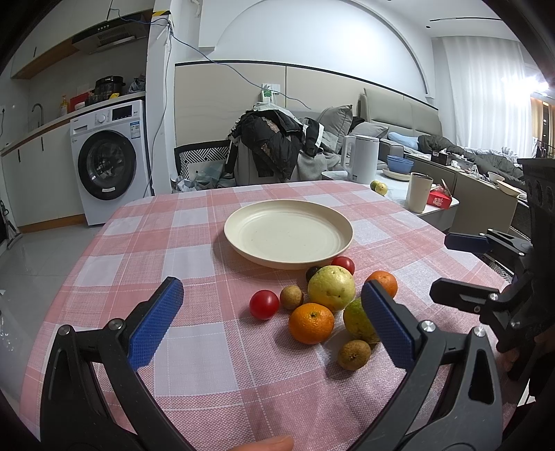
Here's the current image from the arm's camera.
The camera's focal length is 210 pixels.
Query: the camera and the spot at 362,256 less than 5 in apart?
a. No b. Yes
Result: a.
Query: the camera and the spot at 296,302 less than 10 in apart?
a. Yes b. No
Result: a.
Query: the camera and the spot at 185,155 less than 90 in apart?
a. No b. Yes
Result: b.
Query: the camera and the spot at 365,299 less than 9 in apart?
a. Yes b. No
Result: a.
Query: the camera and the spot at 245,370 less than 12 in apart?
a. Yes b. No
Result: a.
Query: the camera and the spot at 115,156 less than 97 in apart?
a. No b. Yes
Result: b.
